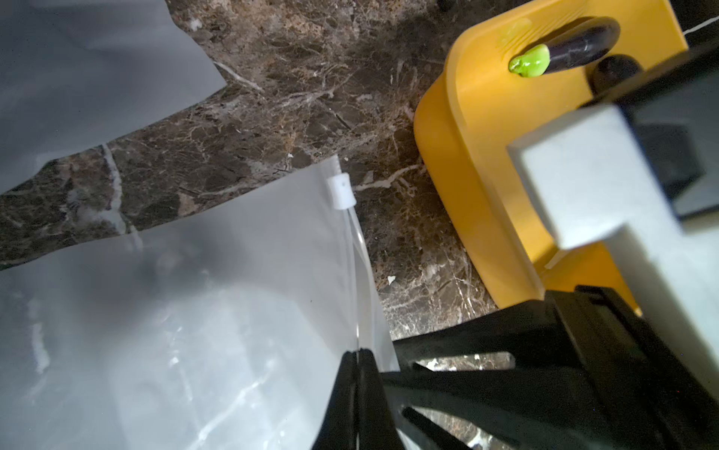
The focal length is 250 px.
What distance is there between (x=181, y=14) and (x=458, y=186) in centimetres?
23.8

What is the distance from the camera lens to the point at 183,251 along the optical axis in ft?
0.55

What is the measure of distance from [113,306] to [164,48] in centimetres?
16.5

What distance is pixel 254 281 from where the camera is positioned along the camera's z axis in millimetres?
180

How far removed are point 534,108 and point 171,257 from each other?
0.38 metres

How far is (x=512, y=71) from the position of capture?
10.81 inches

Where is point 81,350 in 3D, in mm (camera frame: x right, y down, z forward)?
(-158, 72, 145)

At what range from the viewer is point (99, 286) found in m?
0.15

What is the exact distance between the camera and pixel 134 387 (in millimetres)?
151

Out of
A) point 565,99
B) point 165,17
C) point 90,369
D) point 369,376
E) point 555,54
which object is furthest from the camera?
point 565,99

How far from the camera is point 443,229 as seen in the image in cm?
23.9

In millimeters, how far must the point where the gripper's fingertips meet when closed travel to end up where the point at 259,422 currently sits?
120

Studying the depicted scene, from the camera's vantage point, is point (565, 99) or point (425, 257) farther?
point (565, 99)

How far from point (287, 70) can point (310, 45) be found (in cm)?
3.2

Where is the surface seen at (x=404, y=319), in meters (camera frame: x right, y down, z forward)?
(0.044, 0.081, 0.216)

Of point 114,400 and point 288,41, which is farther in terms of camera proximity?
point 288,41

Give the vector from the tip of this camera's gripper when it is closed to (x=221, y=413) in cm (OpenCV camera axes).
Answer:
(-8.4, 6.7, 6.5)

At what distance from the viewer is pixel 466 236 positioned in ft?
0.72

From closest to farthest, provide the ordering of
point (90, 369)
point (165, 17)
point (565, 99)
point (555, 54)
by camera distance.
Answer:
point (90, 369) < point (165, 17) < point (555, 54) < point (565, 99)

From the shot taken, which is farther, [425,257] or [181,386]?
[425,257]

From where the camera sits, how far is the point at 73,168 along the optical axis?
0.15m

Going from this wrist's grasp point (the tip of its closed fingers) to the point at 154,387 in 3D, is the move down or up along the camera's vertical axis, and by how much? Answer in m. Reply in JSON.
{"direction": "down", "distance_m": 0.047}

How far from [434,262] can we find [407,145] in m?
0.10

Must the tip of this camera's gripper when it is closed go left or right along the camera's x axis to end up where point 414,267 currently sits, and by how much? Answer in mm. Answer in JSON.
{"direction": "right", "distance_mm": 55}

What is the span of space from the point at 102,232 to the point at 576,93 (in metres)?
0.49

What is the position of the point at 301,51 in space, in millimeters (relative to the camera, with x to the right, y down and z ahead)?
(-44, -131, 212)

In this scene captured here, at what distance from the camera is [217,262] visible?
0.567 feet
